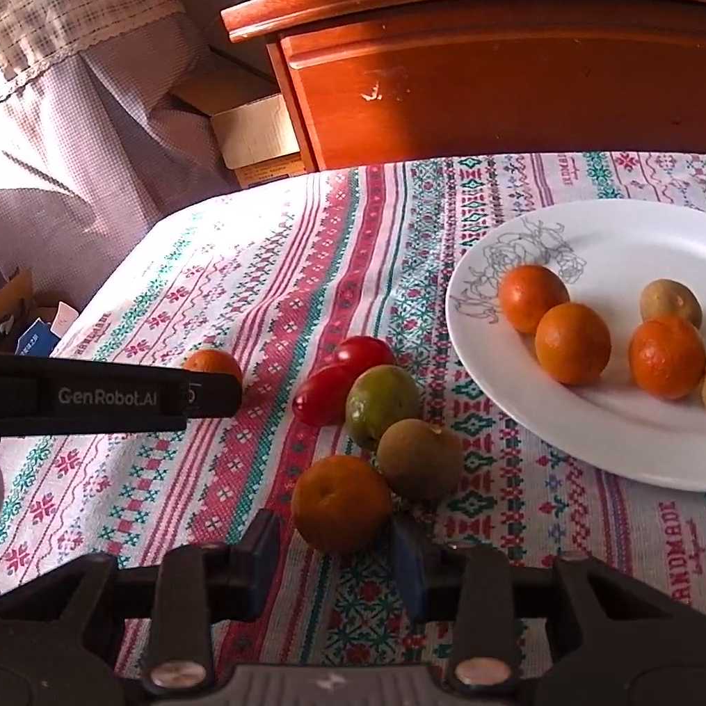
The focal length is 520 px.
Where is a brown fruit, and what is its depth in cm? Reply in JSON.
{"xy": [421, 457], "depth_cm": 16.3}
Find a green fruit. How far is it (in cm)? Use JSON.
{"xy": [381, 402], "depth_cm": 18.7}
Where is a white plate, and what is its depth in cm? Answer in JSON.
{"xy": [684, 238], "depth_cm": 22.9}
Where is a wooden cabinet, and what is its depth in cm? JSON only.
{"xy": [553, 72], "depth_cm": 28.4}
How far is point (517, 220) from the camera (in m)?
0.265
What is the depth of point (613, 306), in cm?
21.2
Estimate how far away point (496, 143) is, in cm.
33.8
